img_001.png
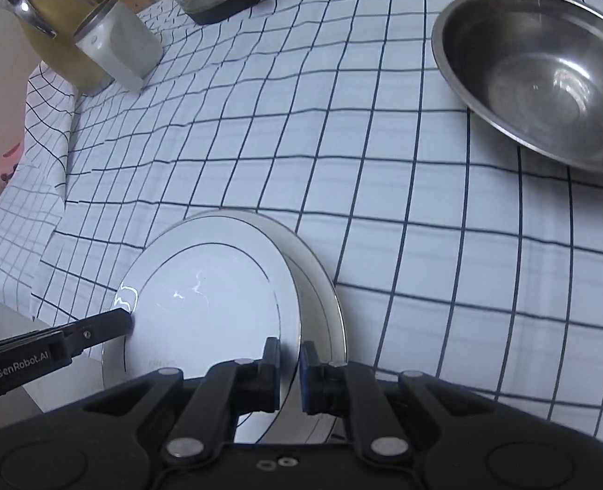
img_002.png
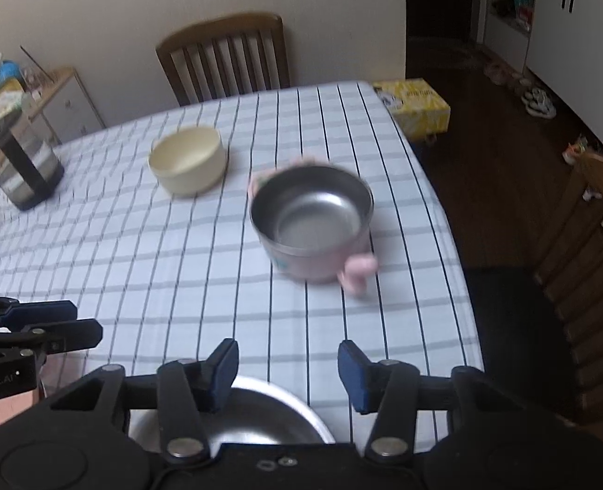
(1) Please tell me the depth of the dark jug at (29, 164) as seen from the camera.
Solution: 18.2 in
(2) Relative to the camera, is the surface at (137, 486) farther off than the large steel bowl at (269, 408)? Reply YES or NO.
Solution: NO
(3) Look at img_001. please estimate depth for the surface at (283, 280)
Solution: 6.4 in
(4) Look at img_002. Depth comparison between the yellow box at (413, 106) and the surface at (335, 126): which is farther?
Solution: the yellow box at (413, 106)
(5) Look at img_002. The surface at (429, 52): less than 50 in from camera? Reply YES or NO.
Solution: NO
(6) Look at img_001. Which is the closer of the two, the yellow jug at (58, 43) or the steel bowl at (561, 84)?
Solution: the steel bowl
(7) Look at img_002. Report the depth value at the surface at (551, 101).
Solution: 68.4 in
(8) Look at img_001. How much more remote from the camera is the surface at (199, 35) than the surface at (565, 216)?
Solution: 10.0 in
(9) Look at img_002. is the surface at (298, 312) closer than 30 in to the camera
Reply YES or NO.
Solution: YES
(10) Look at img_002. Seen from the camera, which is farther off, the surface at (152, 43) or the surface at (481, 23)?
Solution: the surface at (481, 23)
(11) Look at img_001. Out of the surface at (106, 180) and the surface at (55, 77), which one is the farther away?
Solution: the surface at (55, 77)
